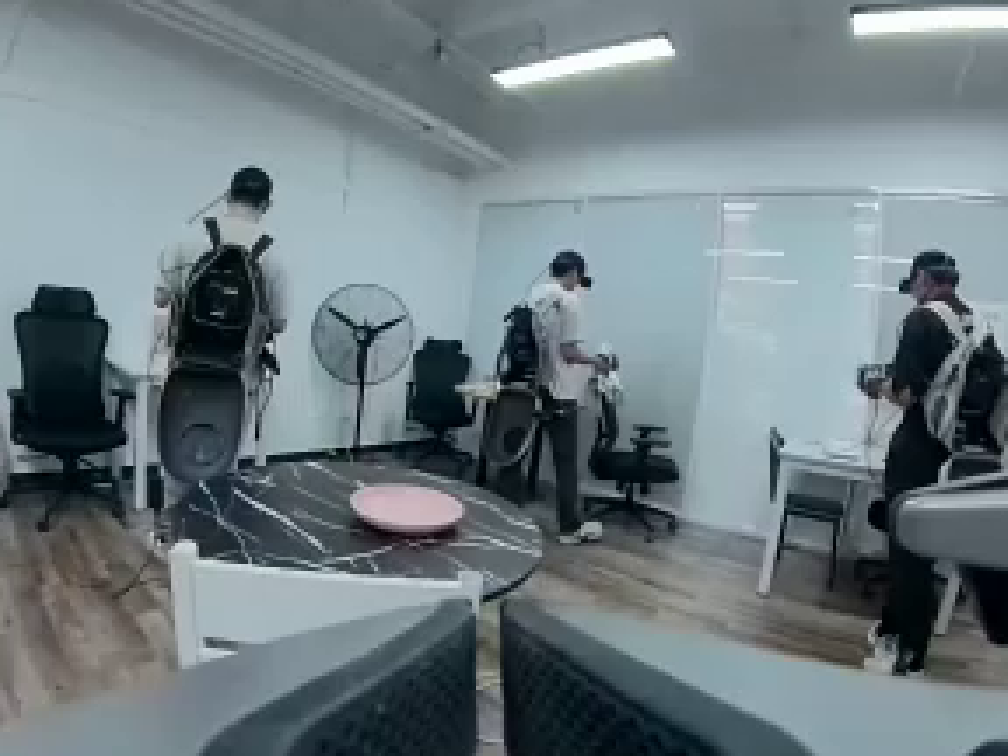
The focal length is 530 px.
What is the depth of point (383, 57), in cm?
371.9
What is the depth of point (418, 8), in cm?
376.5
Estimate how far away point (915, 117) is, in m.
2.703
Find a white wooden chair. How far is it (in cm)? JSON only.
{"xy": [274, 596], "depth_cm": 54.8}
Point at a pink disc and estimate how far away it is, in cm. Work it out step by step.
Pixel: (404, 505)
Endpoints: (351, 511), (463, 511)
Apparent span = 463 - 351 = 112 px
Physical span: about 24.4 cm
Distance from the camera = focal length * physical span / apparent span = 530 * 24.4 / 112 = 115.5 cm
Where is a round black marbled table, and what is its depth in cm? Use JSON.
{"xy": [264, 519], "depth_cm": 99.5}
